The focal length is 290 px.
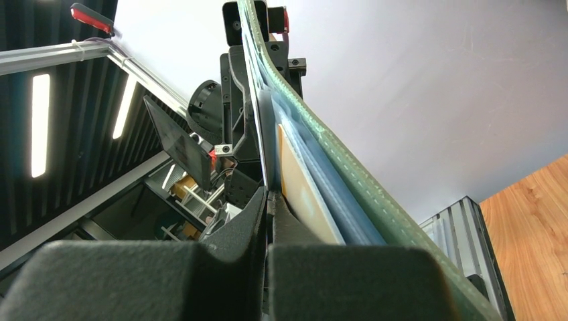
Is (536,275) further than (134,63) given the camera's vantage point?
No

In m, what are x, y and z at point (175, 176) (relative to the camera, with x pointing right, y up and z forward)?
(-1.634, -0.268, 4.424)

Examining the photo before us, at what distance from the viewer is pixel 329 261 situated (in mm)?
33

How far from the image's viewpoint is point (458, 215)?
0.59 meters

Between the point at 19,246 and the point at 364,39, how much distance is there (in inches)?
168.32

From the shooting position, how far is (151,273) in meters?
0.03

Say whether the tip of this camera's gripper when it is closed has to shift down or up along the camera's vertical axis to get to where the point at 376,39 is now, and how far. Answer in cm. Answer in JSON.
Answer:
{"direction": "up", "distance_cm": 24.4}

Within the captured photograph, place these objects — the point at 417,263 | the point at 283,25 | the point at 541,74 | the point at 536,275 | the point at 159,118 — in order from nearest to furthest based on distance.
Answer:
the point at 417,263, the point at 283,25, the point at 536,275, the point at 541,74, the point at 159,118

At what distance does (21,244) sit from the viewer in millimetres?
3230

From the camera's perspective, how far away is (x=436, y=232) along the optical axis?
612 millimetres

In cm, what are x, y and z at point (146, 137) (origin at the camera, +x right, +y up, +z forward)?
(-195.5, 31.0, 415.6)

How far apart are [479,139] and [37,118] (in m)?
3.10

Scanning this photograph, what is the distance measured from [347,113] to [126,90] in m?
3.17

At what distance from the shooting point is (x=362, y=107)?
609 millimetres

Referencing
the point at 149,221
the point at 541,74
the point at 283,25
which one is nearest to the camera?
the point at 283,25

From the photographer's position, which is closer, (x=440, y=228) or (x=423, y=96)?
(x=423, y=96)

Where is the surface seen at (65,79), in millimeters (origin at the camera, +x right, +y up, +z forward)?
(-1935, 716, 2562)

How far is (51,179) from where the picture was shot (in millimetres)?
3114

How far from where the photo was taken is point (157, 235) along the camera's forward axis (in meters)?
4.28

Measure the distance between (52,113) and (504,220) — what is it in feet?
10.94

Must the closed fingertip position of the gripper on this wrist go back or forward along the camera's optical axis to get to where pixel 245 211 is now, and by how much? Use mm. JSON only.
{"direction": "back", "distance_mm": 40}

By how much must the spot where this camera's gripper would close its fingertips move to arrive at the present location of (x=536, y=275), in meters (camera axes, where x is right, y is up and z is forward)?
(0.346, -0.136, 0.231)

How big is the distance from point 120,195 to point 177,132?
4.08 m

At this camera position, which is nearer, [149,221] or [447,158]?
[447,158]

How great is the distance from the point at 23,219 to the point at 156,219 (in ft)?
5.11

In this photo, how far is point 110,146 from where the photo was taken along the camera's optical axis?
358.5 centimetres

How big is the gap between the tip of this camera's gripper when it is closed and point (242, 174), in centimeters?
20.1
